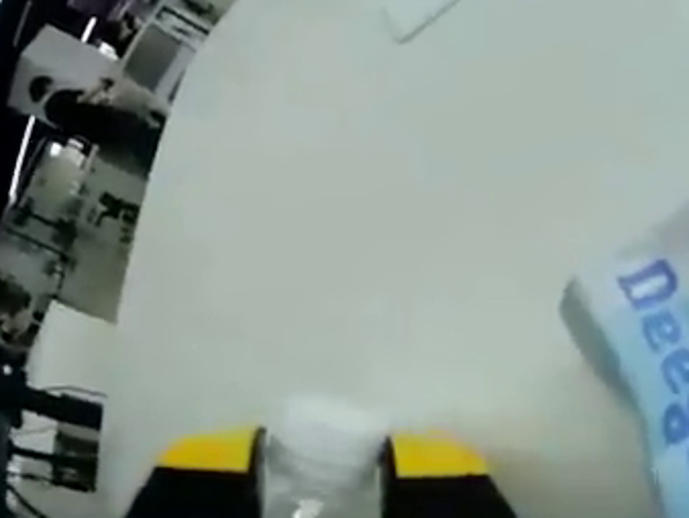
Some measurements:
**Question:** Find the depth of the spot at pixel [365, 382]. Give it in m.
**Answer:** Around 0.159 m.

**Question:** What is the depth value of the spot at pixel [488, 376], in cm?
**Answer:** Around 12.4 cm.

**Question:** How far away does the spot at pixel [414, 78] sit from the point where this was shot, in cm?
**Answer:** Around 20.2 cm.

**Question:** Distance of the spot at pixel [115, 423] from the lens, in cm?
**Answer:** Around 36.8 cm.

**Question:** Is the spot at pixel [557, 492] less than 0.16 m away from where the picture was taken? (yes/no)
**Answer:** Yes.

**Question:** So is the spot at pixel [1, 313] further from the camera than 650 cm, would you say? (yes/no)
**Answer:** No.

